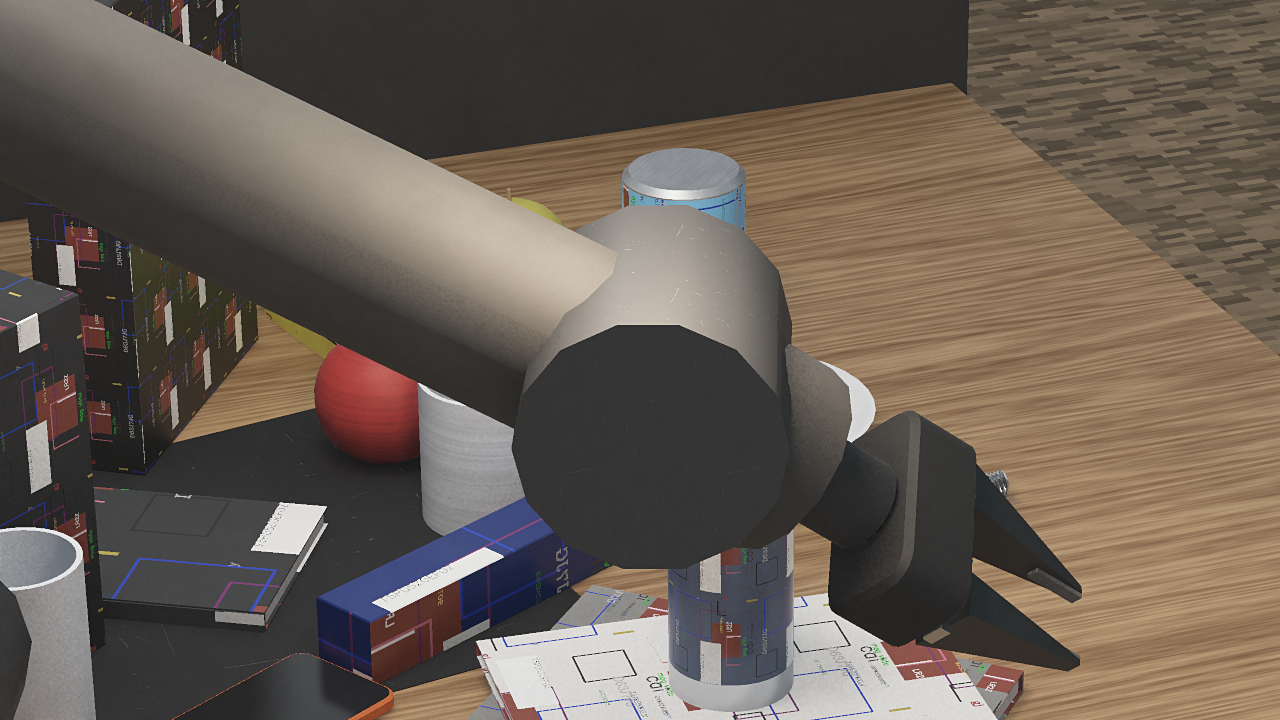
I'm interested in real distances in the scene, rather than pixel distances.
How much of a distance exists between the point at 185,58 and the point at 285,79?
3.357 ft

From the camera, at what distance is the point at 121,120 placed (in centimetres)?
161.3

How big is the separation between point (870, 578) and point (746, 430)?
0.122m

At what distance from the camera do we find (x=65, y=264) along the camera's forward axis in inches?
88.40

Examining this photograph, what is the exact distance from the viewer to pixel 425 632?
2088mm

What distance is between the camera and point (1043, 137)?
4.539 meters

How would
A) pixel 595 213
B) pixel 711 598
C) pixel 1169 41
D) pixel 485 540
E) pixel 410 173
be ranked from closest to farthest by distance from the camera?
pixel 410 173
pixel 711 598
pixel 485 540
pixel 595 213
pixel 1169 41

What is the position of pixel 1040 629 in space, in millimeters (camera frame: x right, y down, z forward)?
(172, 115, 1732)

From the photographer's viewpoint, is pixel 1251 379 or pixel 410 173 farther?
pixel 1251 379

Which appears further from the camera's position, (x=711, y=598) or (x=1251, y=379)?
(x=1251, y=379)

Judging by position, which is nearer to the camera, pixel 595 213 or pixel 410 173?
pixel 410 173

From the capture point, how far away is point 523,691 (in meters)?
2.022

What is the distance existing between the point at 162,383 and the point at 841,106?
2.186 ft

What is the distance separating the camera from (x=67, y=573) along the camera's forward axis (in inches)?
76.97

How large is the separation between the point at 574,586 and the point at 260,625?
171mm

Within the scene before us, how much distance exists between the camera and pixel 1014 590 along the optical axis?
2.159 m

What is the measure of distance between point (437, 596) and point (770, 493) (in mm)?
514

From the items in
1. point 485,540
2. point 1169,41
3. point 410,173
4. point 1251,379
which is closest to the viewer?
point 410,173

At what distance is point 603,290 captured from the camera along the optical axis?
5.286 feet

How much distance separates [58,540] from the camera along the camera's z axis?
199.2 cm

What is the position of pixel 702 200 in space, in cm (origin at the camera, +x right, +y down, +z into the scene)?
(3.7, -9.4, 237.7)

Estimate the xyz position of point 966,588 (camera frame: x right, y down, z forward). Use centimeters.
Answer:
(13.6, 9.5, 168.3)

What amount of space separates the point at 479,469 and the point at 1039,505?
1.032 feet
